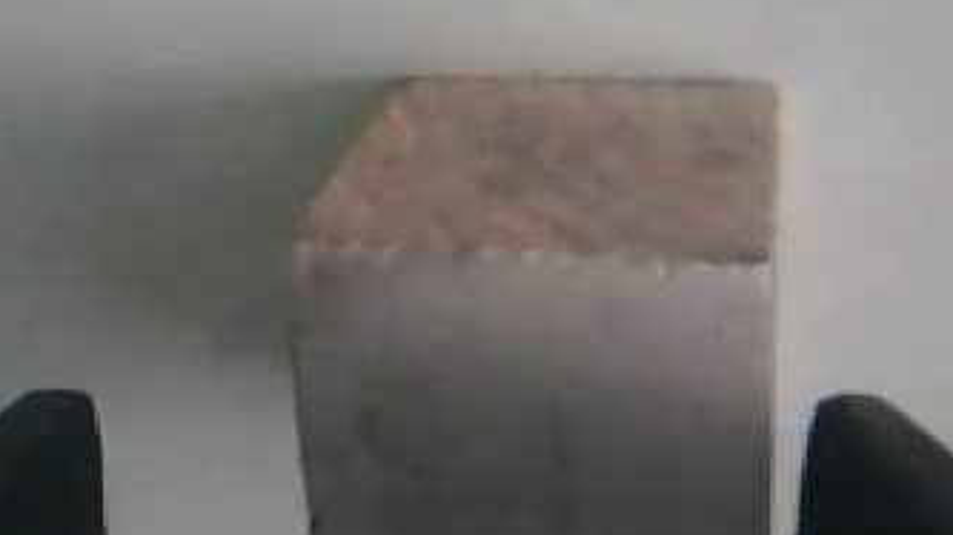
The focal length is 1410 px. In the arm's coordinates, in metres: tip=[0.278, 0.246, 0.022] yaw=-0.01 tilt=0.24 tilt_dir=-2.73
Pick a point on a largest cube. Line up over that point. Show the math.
Largest cube: at (539, 276)
Where the gripper would land: (467, 502)
Offset right in the image ≈ 0.005 m
Offset up in the image ≈ 0.023 m
Image right, in the arm's axes = (cos(yaw), sin(yaw)) = (cos(-0.01), sin(-0.01)) = (1.000, -0.010)
Image up, in the arm's axes = (-sin(yaw), cos(yaw)) = (0.010, 1.000)
Move = offset right · image right + offset up · image up = 0.005 · (1.000, -0.010) + 0.023 · (0.010, 1.000) = (0.005, 0.023) m
Goal = tip + move = (0.278, 0.246) + (0.005, 0.023) = (0.283, 0.269) m
Distance to move = √(0.005² + 0.023²) = 0.024 m
Lined up before the move (within 0.02 m)? 0.024 ≥ 0.02, so no
